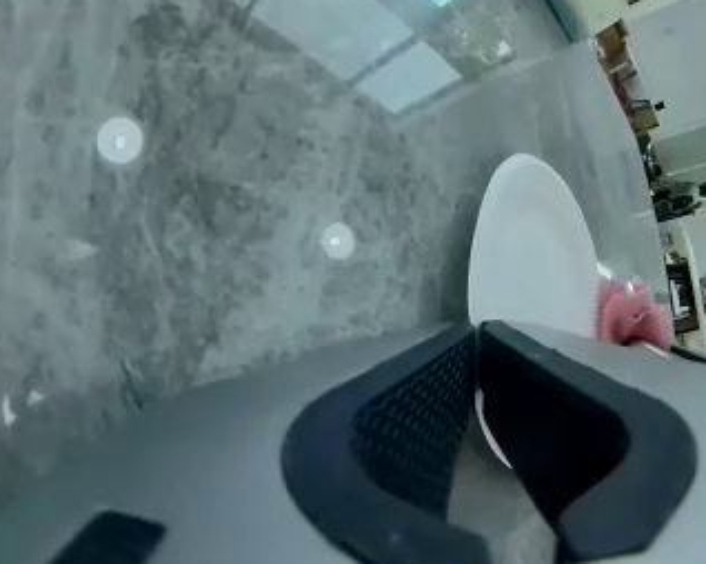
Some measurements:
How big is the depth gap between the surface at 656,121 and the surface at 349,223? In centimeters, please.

Approx. 207.7 centimetres

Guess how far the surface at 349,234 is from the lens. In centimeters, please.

Approx. 9.8 centimetres

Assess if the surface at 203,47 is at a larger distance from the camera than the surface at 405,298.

No

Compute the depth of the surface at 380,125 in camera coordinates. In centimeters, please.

Approx. 10.5 centimetres

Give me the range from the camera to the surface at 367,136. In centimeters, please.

Approx. 10.2 centimetres

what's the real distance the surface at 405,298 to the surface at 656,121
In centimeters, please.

Approx. 394.2 centimetres

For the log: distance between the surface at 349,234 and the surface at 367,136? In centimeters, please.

Approx. 3.3 centimetres

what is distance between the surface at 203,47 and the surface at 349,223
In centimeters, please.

Approx. 6.1 centimetres

